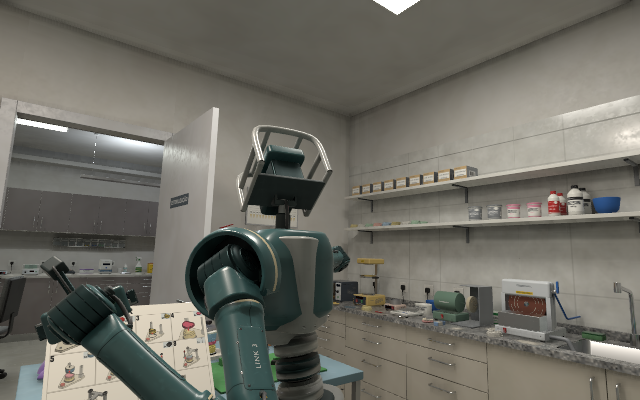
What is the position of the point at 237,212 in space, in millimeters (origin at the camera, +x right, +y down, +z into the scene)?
(-686, 104, 3045)

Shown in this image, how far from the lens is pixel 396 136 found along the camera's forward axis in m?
3.38

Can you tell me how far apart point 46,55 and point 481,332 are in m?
3.17

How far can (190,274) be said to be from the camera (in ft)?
2.30

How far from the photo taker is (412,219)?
312.7 centimetres

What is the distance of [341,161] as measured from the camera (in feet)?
12.48

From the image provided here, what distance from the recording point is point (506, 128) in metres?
2.56

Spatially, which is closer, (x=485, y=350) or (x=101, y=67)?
(x=485, y=350)

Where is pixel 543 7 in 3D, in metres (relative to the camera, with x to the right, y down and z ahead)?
(1.311, -1.129, 2.146)

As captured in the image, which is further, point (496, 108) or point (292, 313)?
point (496, 108)

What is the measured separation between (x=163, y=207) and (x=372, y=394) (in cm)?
196.9

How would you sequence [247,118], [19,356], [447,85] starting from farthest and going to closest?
[19,356] > [247,118] > [447,85]

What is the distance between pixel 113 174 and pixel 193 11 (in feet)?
16.11

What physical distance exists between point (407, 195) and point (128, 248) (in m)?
5.18

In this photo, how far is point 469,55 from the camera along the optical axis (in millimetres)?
2678

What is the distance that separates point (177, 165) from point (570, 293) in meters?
2.55

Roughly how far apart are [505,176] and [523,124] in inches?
16.41

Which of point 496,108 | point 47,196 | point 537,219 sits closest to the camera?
point 537,219

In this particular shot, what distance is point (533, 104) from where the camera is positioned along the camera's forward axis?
7.987ft

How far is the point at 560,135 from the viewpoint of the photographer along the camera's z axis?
7.487 ft

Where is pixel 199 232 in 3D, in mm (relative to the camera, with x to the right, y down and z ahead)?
(-657, 177, 1995)

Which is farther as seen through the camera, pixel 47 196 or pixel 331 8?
pixel 47 196

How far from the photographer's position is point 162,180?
2658 millimetres
